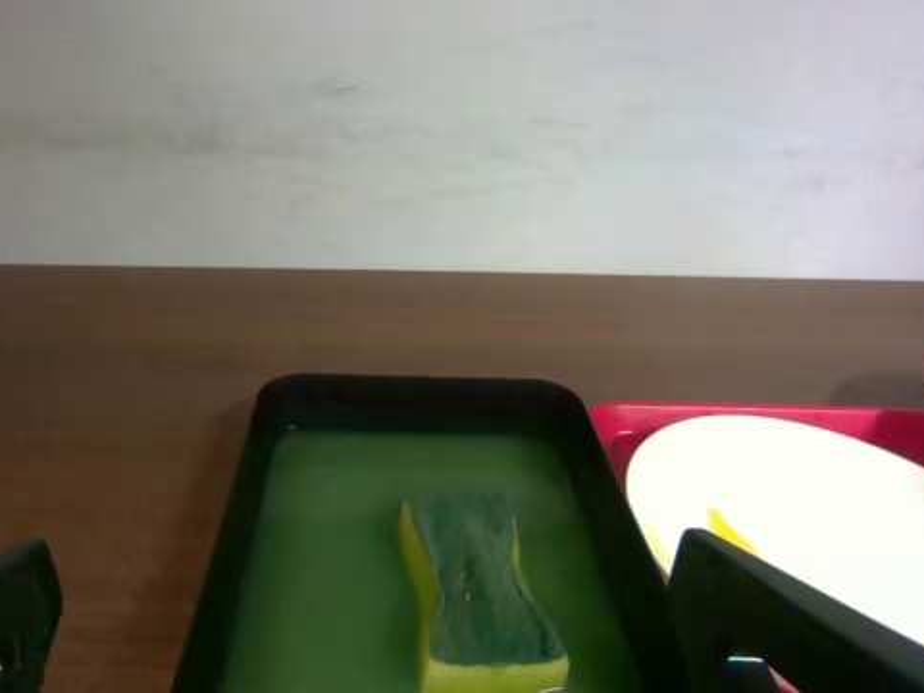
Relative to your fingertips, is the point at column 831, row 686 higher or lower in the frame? lower
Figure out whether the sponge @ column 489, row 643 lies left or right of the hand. right
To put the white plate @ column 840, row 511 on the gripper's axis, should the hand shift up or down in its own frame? down
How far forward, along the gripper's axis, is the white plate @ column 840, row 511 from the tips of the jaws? approx. 193 millimetres
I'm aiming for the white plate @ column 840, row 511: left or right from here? right
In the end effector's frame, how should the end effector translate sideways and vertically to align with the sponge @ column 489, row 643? right: 47 millimetres, then down: 136 millimetres
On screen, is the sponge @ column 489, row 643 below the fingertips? yes
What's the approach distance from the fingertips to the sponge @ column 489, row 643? approx. 95 millimetres
